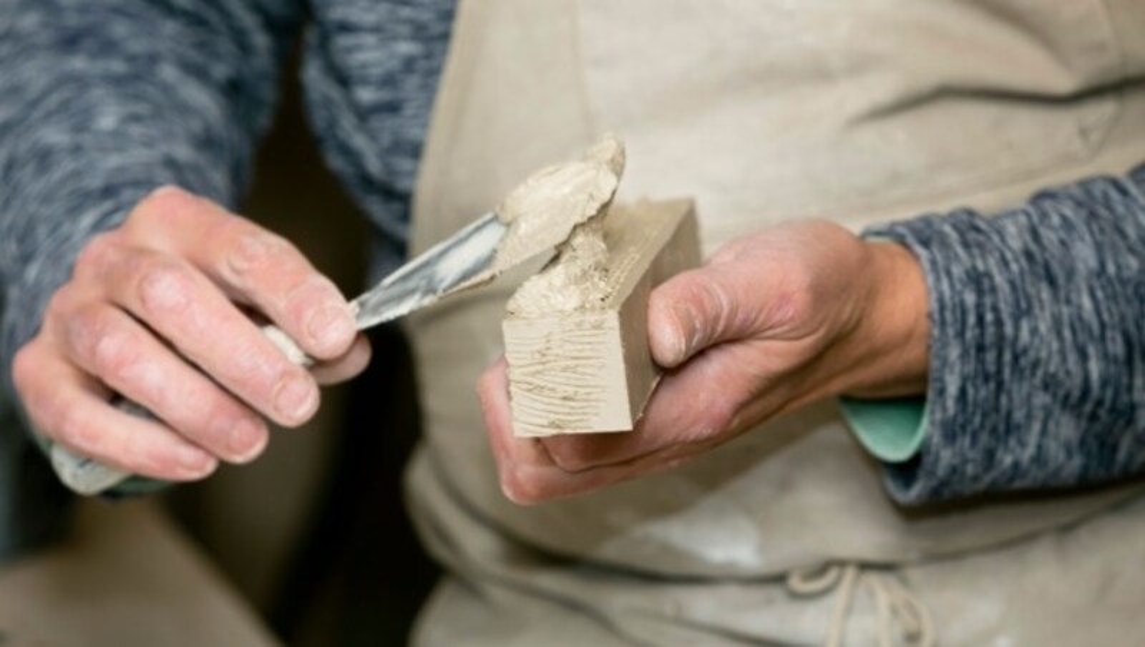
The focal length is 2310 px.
What's the lump of wet clay at pixel (x=594, y=321)'s width? In meters, please. No need to be exact. Reply in plain English. 0.04 m, roughly.
Please estimate how far the lump of wet clay at pixel (x=594, y=321) lies from the metal palette knife at pixel (x=368, y=312). In meters, please. No need to be exact. Reply in plain English. 0.11 m
Between the knife handle at pixel (x=113, y=477) and the lump of wet clay at pixel (x=594, y=321), which is at greater depth? Reply in plain English. The more distant is the knife handle.
